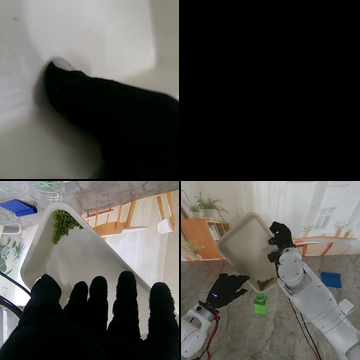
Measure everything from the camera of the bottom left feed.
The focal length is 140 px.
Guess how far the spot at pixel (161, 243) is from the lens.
42.6 cm from the camera.
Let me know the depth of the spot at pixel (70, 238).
About 24.4 cm.
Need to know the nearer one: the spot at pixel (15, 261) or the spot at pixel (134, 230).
That would be the spot at pixel (134, 230).
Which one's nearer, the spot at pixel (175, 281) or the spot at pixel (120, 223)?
The spot at pixel (175, 281) is nearer the lens.
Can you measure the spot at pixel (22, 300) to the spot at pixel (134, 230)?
I'd say 80.3 cm.
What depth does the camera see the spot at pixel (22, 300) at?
About 89.8 cm.
